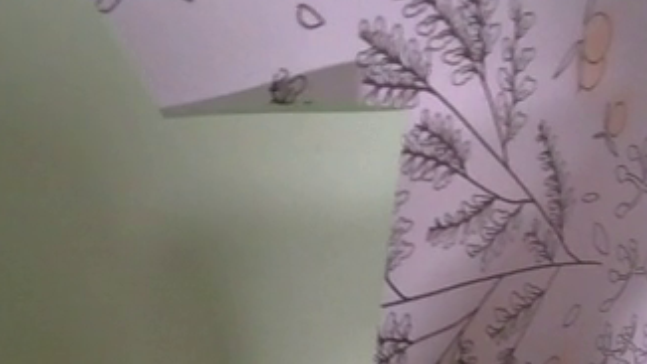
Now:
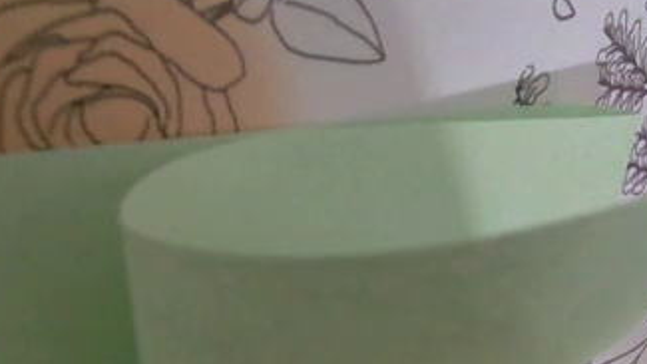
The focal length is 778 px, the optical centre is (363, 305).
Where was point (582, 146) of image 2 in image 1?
[350, 138]
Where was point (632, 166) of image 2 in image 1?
[417, 155]
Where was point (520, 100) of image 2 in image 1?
[277, 99]
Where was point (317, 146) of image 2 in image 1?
[60, 145]
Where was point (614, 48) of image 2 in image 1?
[374, 51]
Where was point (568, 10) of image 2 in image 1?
[316, 20]
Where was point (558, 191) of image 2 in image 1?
[326, 179]
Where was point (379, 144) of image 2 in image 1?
[124, 142]
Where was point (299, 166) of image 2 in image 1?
[41, 162]
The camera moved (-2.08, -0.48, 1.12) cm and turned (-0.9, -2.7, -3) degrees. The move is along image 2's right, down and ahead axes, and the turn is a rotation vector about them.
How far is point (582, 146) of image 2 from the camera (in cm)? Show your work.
Same point in image 1: (350, 138)
Lens distortion: small
With the camera's turn undone = (350, 138) rotated by (0.9, 2.7, 3) degrees = (396, 126)
Parallax in x = 396 - 582 = -186 px
Pixels from centre = 396 - 363 = 33 px
Depth = (focal length · move right - pixels from centre · move ahead) / parallax = (778 · (-2.08) - 33 · 1.12) / (-186) = (-1618.24 - 36.96) / (-186) = -1655.2 / (-186) = 8.9 cm
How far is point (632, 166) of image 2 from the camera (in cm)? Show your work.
Same point in image 1: (417, 155)
Lens distortion: small
With the camera's turn undone = (417, 155) rotated by (0.9, 2.7, 3) degrees = (462, 146)
Parallax in x = 462 - 632 = -170 px
Pixels from centre = 462 - 363 = 99 px
Depth = (focal length · move right - pixels from centre · move ahead) / parallax = (778 · (-2.08) - 99 · 1.12) / (-170) = (-1618.24 - 110.88) / (-170) = -1729.12 / (-170) = 10.2 cm
